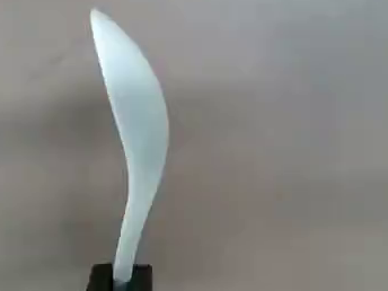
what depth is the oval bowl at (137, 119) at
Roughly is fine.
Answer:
14 centimetres
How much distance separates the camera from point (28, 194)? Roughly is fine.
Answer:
25 centimetres
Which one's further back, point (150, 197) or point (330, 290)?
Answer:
point (330, 290)
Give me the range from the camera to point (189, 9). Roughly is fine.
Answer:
22 centimetres
